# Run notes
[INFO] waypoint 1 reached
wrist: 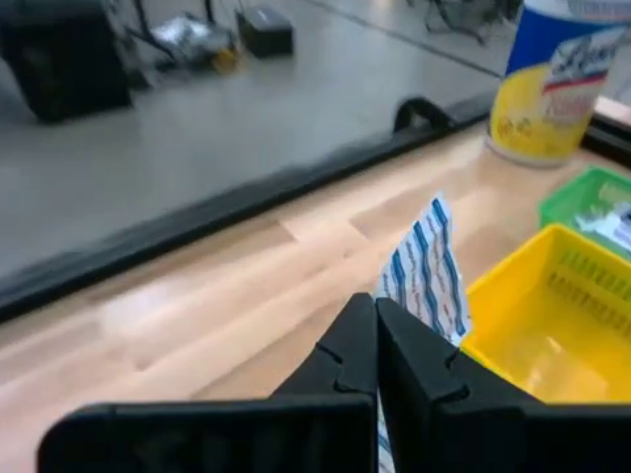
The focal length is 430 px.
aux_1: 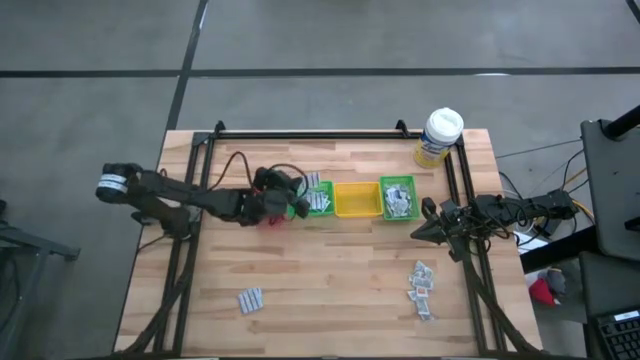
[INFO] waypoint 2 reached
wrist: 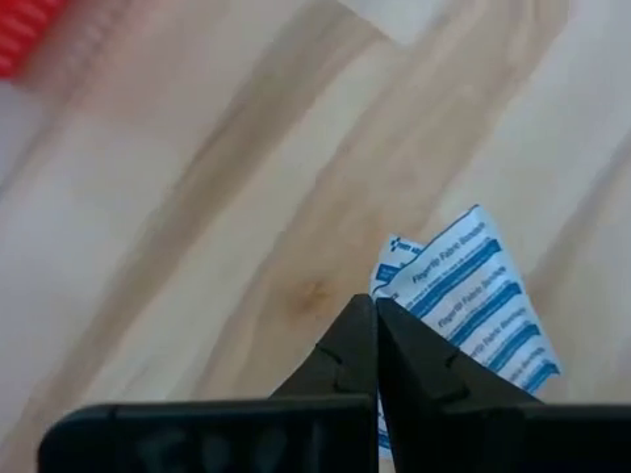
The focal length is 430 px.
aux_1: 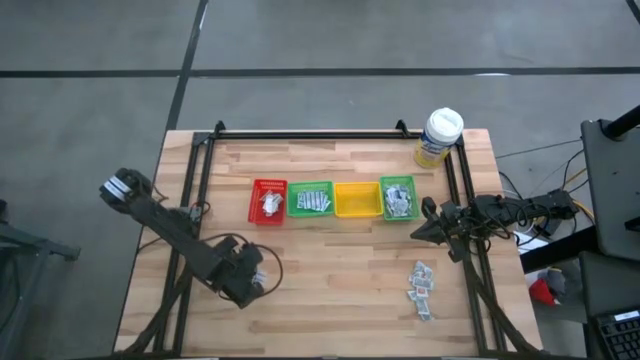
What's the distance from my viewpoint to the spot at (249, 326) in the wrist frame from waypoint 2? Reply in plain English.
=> The camera is separated from the spot at (249, 326) in the wrist frame from waypoint 2 by 0.6 feet.
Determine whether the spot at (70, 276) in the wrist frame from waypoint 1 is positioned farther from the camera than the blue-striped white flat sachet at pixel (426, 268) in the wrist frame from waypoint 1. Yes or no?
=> Yes
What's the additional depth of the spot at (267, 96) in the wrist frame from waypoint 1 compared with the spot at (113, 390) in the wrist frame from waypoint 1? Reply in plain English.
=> The front-to-back separation from the spot at (113, 390) in the wrist frame from waypoint 1 back to the spot at (267, 96) in the wrist frame from waypoint 1 is 7.5 feet.
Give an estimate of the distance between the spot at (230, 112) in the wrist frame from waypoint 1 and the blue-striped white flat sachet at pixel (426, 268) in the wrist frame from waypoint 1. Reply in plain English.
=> The distance of the spot at (230, 112) in the wrist frame from waypoint 1 from the blue-striped white flat sachet at pixel (426, 268) in the wrist frame from waypoint 1 is about 8.0 feet.
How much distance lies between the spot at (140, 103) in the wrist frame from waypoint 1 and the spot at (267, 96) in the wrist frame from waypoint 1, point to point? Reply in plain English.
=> The distance separating the spot at (140, 103) in the wrist frame from waypoint 1 and the spot at (267, 96) in the wrist frame from waypoint 1 is roughly 2.4 feet.
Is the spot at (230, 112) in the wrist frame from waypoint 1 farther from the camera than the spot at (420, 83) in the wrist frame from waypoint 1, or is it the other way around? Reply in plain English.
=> Of the spot at (230, 112) in the wrist frame from waypoint 1 and the spot at (420, 83) in the wrist frame from waypoint 1, the one with the larger depth is the spot at (420, 83) in the wrist frame from waypoint 1.
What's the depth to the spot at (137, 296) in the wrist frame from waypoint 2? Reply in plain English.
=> The spot at (137, 296) in the wrist frame from waypoint 2 has a depth from the camera of 0.6 feet.
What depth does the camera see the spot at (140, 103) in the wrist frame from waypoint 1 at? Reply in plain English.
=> The range from the camera to the spot at (140, 103) in the wrist frame from waypoint 1 is 8.2 feet.
